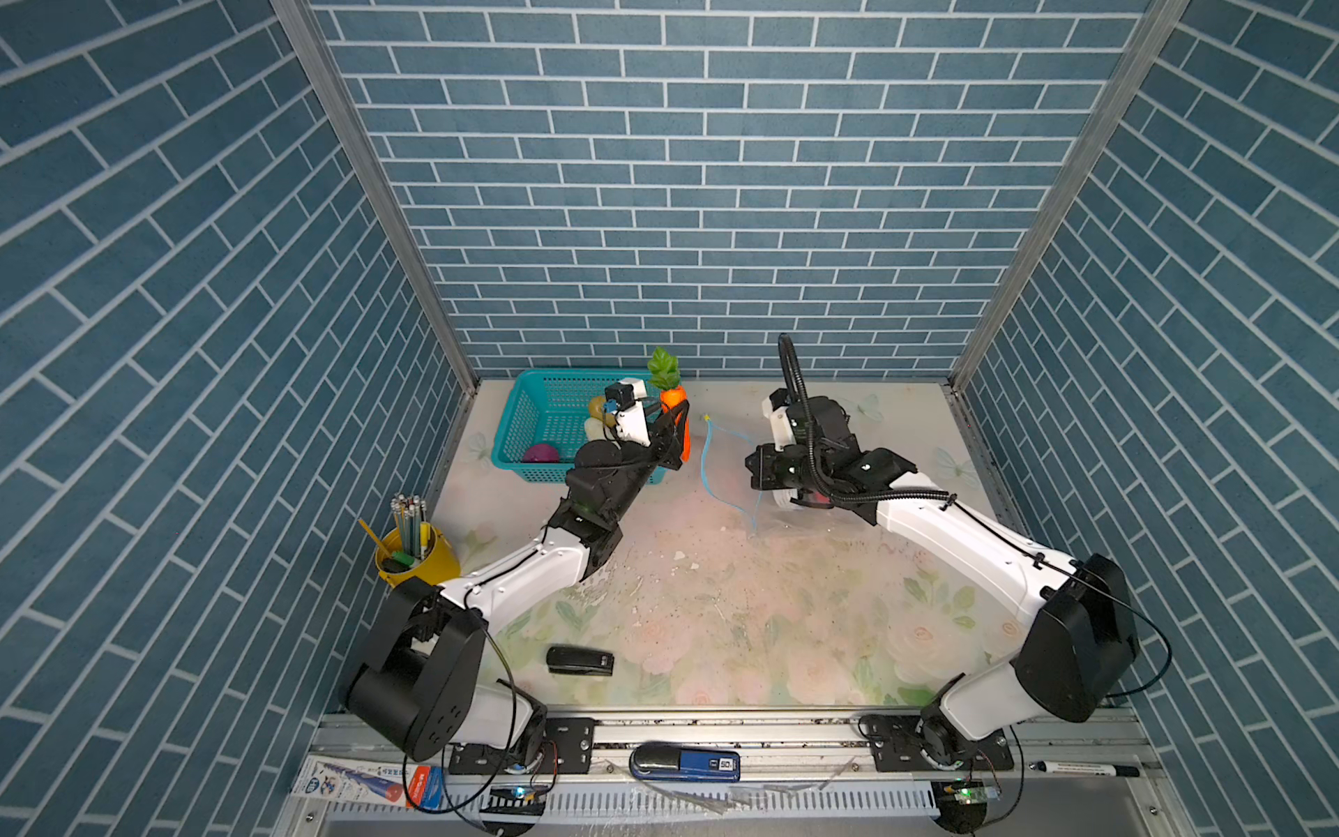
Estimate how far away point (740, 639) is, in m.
0.86
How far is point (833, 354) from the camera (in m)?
1.22
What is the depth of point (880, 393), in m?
1.23
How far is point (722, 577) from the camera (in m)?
0.92
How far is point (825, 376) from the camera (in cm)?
127.9
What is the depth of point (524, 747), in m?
0.66
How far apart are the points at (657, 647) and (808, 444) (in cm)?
45.5
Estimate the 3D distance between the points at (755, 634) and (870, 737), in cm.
21.8
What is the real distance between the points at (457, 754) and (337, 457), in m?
0.48
